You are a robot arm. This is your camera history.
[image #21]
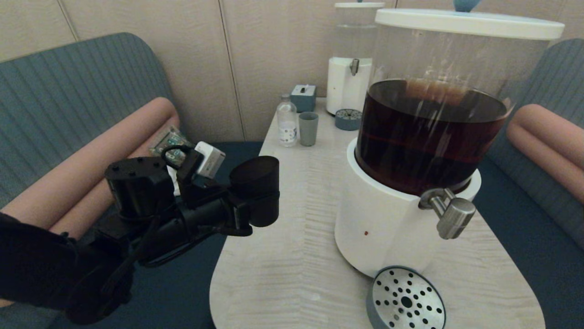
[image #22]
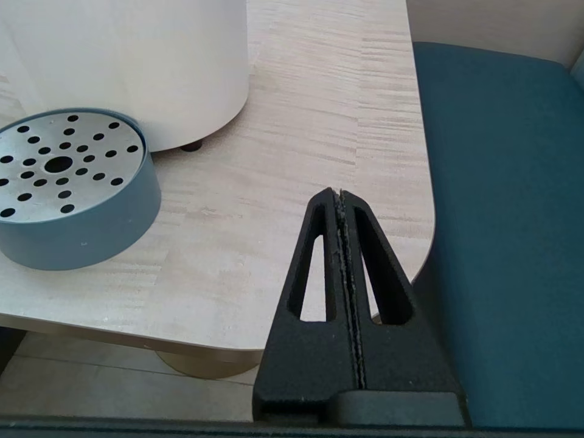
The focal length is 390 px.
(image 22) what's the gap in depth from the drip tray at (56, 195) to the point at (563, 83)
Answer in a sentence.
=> The range offset of the point at (563, 83) beyond the drip tray at (56, 195) is 79 cm.
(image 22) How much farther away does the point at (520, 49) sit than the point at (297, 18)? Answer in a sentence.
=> Seen from the camera, the point at (520, 49) lies further off than the point at (297, 18) by about 65 cm.
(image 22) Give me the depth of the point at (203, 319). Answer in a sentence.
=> Seen from the camera, the point at (203, 319) lies at a depth of 25 cm.
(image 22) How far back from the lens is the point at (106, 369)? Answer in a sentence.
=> The distance between the camera and the point at (106, 369) comes out to 100 cm.
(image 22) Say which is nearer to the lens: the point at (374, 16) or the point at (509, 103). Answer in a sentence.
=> Of the point at (374, 16) and the point at (509, 103), the lower depth value goes to the point at (374, 16).
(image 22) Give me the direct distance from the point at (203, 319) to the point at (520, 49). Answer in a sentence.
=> Measured in 3D, the distance from the point at (203, 319) to the point at (520, 49) is 138 cm.
